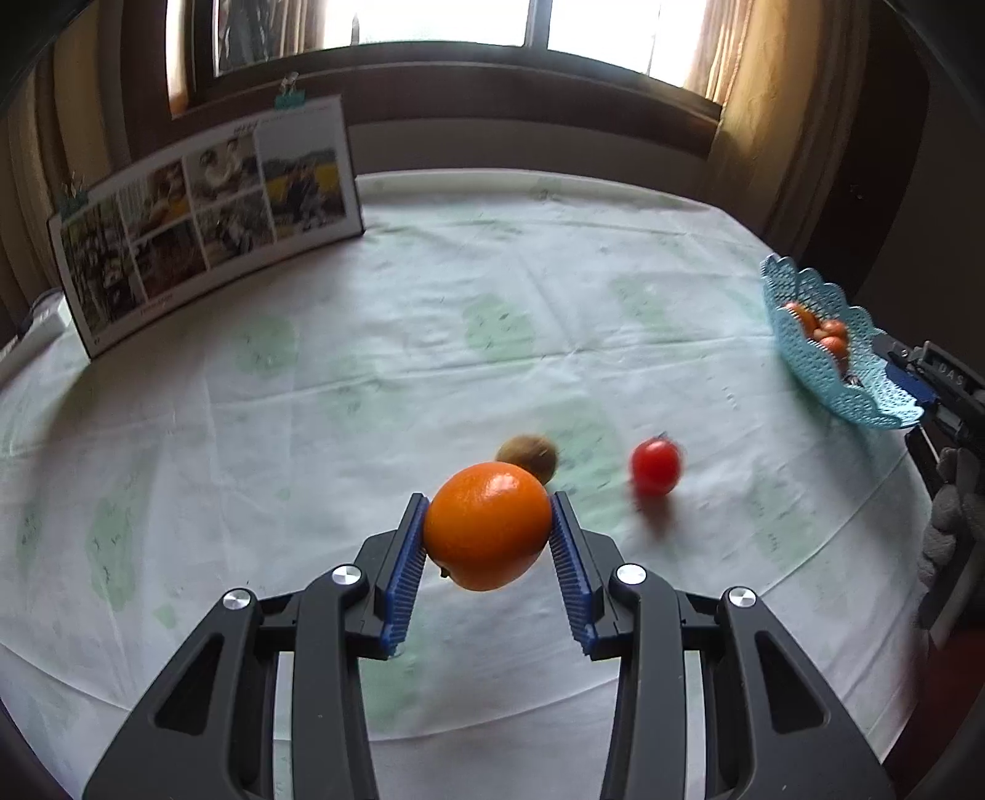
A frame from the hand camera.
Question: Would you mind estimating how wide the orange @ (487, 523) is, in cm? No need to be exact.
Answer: about 4 cm

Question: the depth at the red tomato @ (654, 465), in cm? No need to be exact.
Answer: about 16 cm

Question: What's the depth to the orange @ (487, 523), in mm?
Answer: about 97 mm

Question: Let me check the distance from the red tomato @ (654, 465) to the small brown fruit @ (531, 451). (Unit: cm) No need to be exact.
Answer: about 6 cm

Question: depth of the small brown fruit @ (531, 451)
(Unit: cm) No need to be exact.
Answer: about 16 cm

